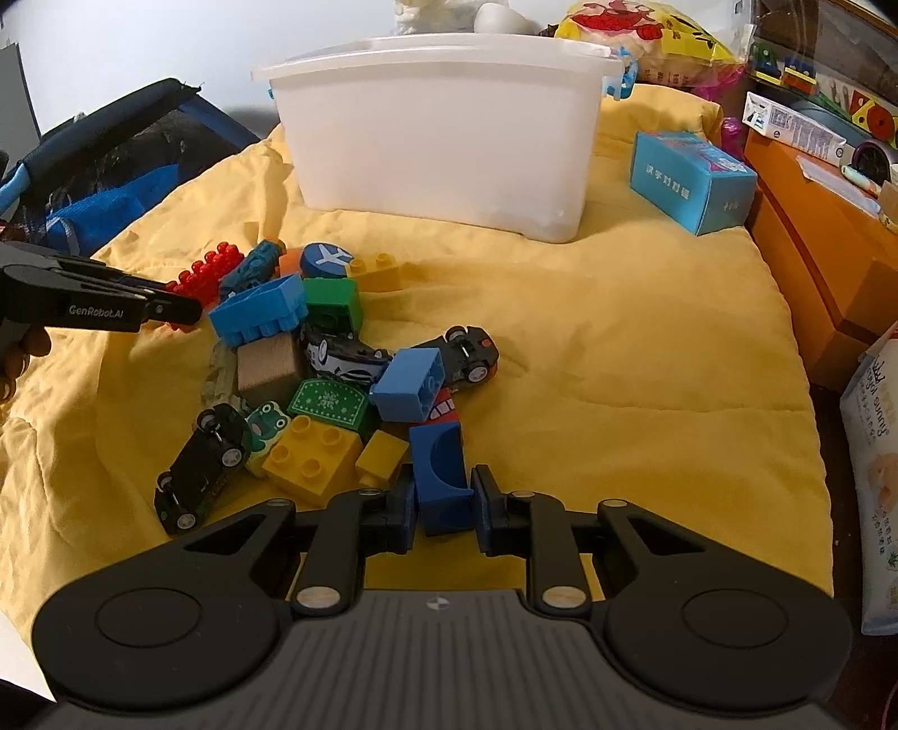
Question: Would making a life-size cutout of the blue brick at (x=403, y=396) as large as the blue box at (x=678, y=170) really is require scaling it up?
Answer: Yes.

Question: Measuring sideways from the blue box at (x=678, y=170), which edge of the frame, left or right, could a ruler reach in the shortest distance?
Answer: Right.

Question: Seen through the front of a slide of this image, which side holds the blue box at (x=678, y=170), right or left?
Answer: Right.

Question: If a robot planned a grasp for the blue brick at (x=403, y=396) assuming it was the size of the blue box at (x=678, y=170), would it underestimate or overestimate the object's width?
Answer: Overestimate.

